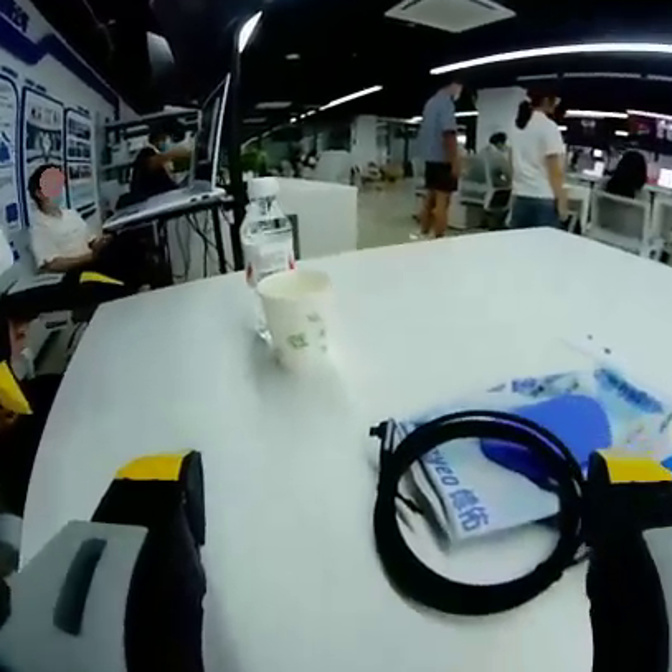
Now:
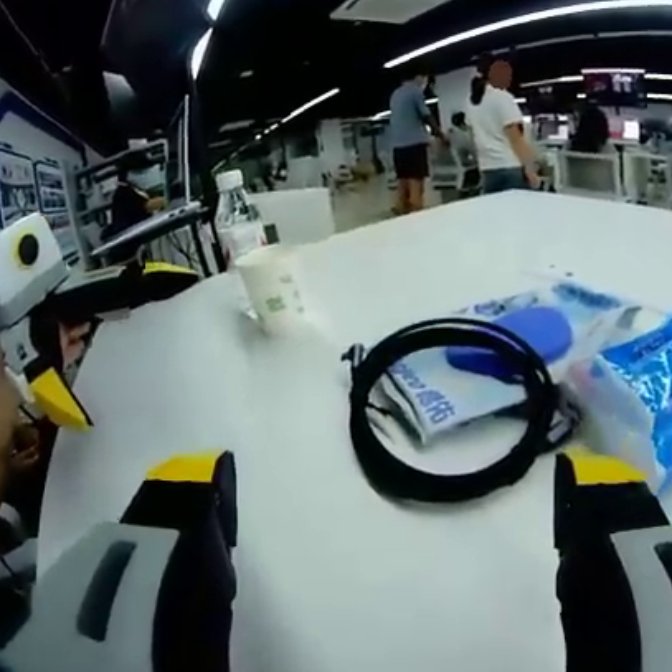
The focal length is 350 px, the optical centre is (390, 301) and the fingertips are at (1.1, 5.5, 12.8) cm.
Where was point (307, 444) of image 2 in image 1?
[324, 524]
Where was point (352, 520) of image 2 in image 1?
[371, 620]
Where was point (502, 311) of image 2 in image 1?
[541, 393]
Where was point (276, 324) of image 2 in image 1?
[295, 360]
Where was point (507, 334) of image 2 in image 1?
[549, 436]
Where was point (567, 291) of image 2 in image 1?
[608, 379]
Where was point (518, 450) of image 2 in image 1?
[547, 564]
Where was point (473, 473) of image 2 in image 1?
[501, 587]
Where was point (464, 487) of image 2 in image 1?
[491, 602]
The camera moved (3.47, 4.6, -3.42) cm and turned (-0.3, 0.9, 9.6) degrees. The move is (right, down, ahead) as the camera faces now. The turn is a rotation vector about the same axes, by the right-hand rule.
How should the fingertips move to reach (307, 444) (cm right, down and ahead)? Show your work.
Match in image 1: (324, 524)
Lens distortion: too large to triangulate
Depth by eye ≈ 22.1 cm
Right of the camera ≈ -5.7 cm
Down from the camera ≈ 9.8 cm
From the fingertips = (right, down, depth) − fingertips = (-5.7, 9.8, 22.1) − (1.1, 5.5, 12.8) = (-6.8, 4.3, 9.3) cm
Would closing now pinch that exact spot? no
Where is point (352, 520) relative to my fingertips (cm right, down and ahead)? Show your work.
Match in image 1: (371, 620)
Lens distortion: too large to triangulate
Depth by eye ≈ 16.2 cm
Right of the camera ≈ -2.1 cm
Down from the camera ≈ 11.9 cm
From the fingertips = (right, down, depth) − fingertips = (-2.1, 11.9, 16.2) − (1.1, 5.5, 12.8) = (-3.2, 6.4, 3.4) cm
Would closing now pinch that exact spot? no
